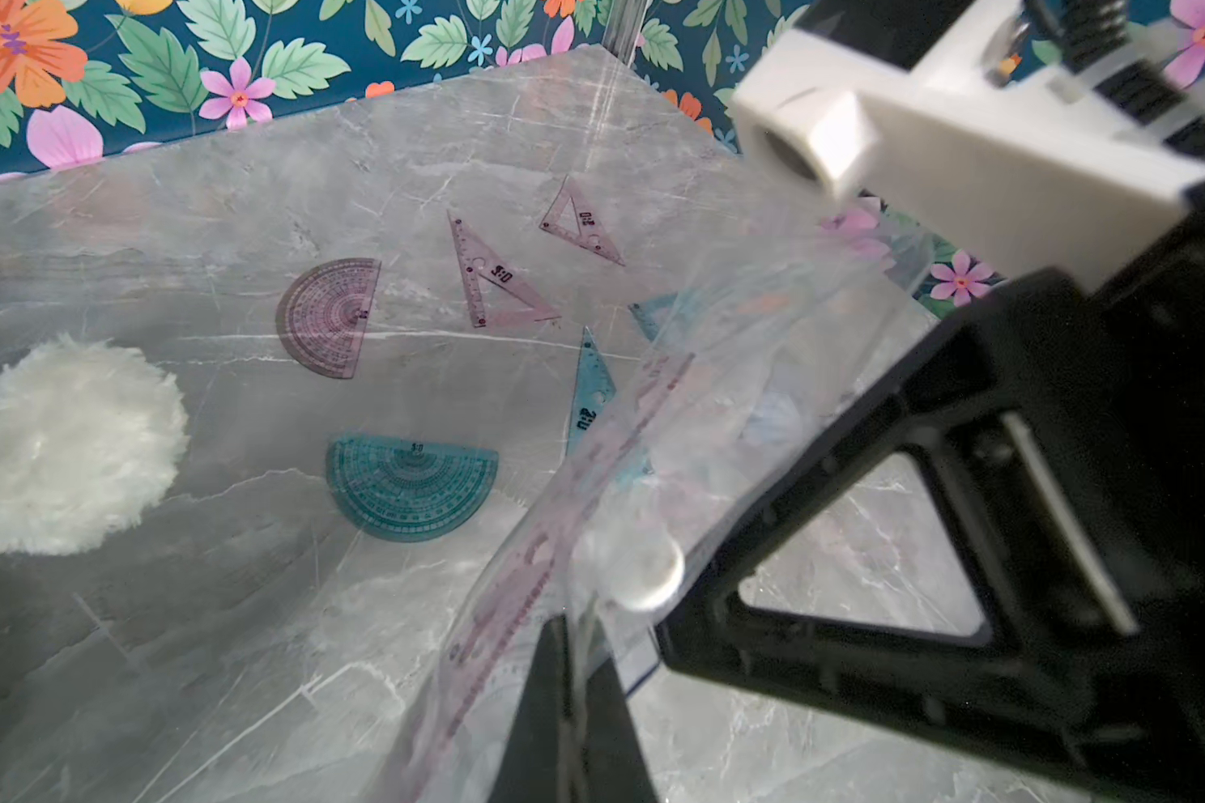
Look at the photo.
Input: Is the teal protractor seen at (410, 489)'s pixel x-coordinate less than half the image width?
Output: yes
Input: Placing a thin print of this photo face up on a lightbox and looking down, which side would the teal protractor appear on: left or right?
Output: left
